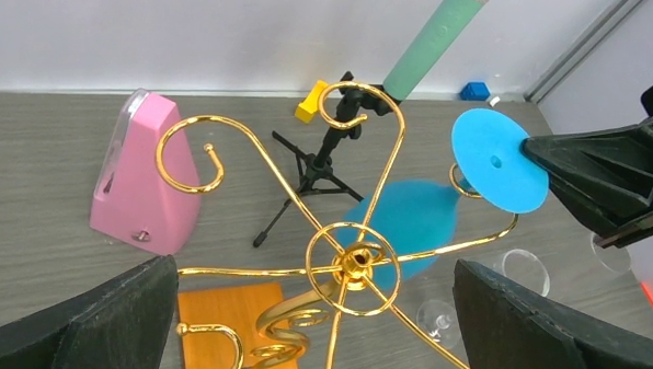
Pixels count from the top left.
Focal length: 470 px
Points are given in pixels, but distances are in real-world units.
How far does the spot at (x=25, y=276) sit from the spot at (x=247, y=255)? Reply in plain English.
The Euclidean distance from the spot at (x=247, y=255) to the spot at (x=25, y=276) measures 24.3 cm.
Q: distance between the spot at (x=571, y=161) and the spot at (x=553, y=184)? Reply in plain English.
A string stretched from the spot at (x=571, y=161) to the spot at (x=553, y=184) would measure 1.8 cm.
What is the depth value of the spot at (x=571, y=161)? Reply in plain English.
The z-distance from the camera to the spot at (x=571, y=161) is 31.3 cm.
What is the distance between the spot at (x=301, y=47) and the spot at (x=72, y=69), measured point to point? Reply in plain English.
The distance from the spot at (x=301, y=47) to the spot at (x=72, y=69) is 31.8 cm.
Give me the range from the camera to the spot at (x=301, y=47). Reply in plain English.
The estimated depth of the spot at (x=301, y=47) from the camera is 72.3 cm.
